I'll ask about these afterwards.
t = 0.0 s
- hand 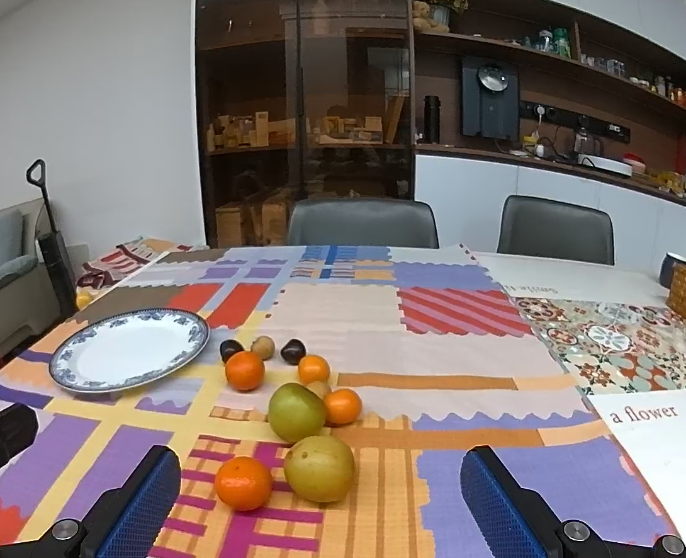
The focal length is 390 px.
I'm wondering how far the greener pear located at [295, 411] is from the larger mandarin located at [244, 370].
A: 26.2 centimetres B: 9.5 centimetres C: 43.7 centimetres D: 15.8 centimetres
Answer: B
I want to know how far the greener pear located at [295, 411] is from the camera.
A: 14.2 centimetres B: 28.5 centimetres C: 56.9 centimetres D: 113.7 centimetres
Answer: B
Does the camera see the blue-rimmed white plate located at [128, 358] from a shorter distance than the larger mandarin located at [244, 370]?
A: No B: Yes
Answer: A
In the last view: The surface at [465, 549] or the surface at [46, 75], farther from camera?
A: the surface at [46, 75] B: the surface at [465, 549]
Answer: A
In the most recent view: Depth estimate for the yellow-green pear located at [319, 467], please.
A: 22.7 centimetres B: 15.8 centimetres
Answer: A
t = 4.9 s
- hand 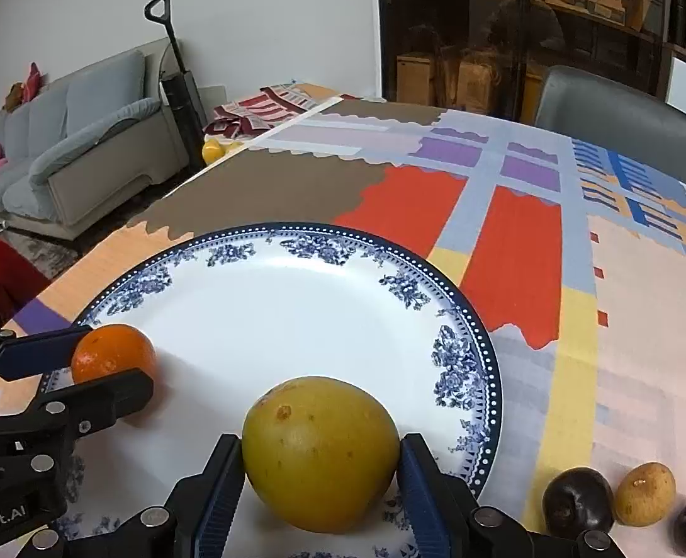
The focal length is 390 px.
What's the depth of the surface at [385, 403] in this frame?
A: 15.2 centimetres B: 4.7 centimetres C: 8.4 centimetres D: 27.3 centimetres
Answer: A
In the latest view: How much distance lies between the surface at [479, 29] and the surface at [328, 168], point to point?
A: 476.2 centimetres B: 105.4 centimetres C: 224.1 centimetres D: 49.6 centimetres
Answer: B
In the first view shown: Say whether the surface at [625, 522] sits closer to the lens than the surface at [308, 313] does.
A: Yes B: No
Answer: A
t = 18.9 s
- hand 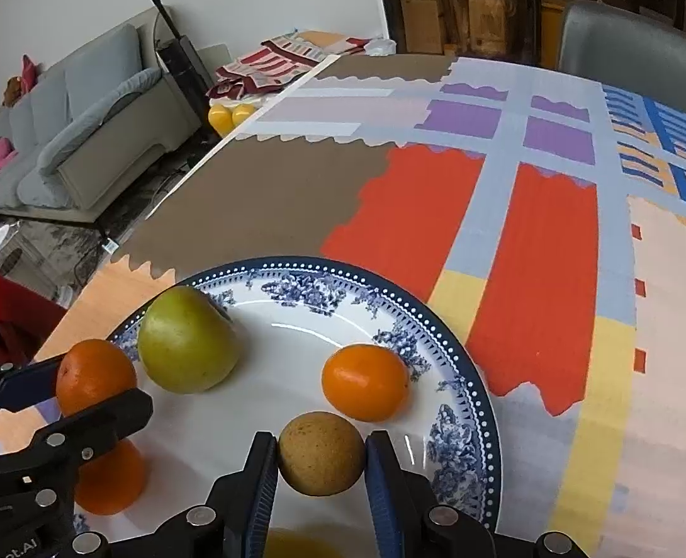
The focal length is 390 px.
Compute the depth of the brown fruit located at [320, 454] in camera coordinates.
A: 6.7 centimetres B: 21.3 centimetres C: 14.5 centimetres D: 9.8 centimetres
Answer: D
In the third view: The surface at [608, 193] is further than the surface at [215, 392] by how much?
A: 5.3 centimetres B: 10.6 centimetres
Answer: A
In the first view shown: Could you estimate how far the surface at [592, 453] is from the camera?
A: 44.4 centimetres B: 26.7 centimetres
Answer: B
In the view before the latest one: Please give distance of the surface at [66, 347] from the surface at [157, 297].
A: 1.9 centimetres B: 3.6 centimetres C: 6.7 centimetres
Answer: C
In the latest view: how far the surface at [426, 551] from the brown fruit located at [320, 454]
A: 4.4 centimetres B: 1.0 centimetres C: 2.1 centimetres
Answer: A
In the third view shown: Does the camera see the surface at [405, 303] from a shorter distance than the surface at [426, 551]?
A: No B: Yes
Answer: A
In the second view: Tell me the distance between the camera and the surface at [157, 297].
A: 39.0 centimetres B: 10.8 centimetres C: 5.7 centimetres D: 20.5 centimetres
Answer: D
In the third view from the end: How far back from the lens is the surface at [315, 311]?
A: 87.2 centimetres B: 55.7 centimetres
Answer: B
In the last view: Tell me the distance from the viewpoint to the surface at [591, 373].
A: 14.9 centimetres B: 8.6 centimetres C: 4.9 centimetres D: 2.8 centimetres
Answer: A
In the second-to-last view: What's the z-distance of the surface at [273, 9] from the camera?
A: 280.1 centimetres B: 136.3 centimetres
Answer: B
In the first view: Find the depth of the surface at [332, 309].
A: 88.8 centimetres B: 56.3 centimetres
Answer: B
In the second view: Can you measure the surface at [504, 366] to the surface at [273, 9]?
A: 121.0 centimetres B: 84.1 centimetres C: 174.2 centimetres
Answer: C
